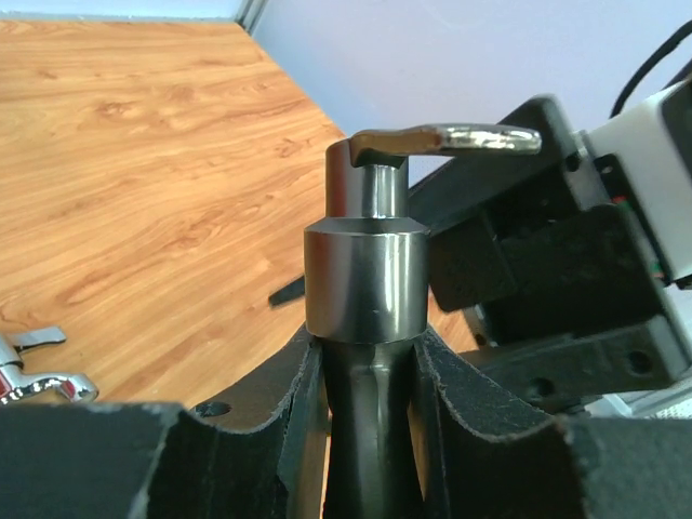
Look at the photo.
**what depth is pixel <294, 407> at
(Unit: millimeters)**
79

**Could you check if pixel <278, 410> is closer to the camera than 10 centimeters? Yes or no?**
Yes.

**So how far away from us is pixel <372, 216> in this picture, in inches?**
3.9

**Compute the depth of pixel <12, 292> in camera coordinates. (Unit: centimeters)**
38.6

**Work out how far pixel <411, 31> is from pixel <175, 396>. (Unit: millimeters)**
657

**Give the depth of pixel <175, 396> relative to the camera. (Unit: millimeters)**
405

